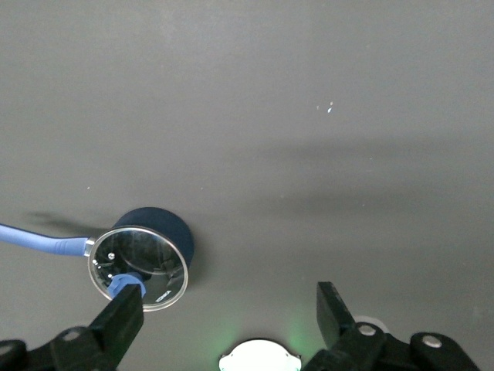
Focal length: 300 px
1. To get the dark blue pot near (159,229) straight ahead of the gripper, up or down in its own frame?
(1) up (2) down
2
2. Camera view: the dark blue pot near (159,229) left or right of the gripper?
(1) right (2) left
2
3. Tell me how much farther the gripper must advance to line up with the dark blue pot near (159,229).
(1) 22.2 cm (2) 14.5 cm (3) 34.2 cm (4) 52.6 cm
3
